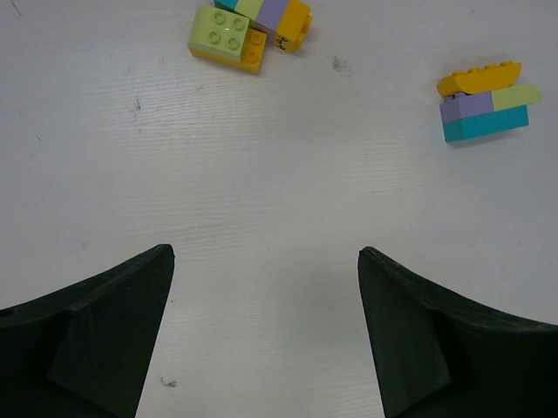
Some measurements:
Suppose the image were accidentally flipped top-to-bottom. On which side of centre would the orange lego at (494,77) then be, left or right? Return JSON. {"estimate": "right"}
Putting the lime green brick at (220,30) and the orange lego at (494,77) in a lunchbox without changing their sideways order in the image, on which side does the lime green brick at (220,30) end up: left or right? Return JSON. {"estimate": "left"}
For someone standing across from the camera and looking straight back at it, is the lime green brick at (220,30) to the left or right of the cyan lego at (494,122)? Return JSON. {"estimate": "right"}
